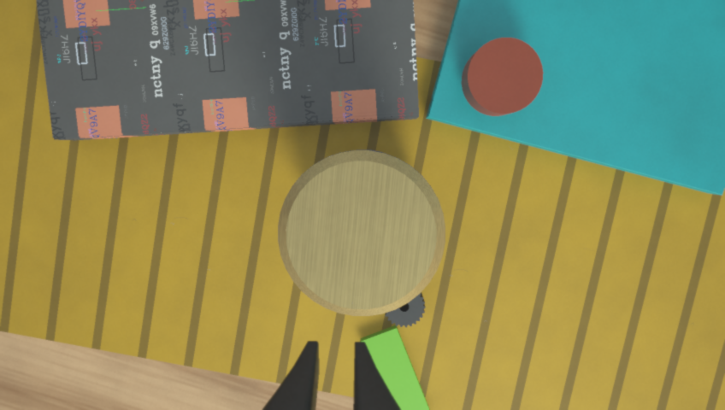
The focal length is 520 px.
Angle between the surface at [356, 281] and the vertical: 90 deg
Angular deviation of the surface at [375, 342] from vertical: 89 deg
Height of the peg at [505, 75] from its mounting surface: 21 mm
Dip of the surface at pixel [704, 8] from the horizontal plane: 0 deg
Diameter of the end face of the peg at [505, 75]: 40 mm
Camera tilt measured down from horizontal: 84 deg
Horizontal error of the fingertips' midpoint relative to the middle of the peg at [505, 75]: 120 mm
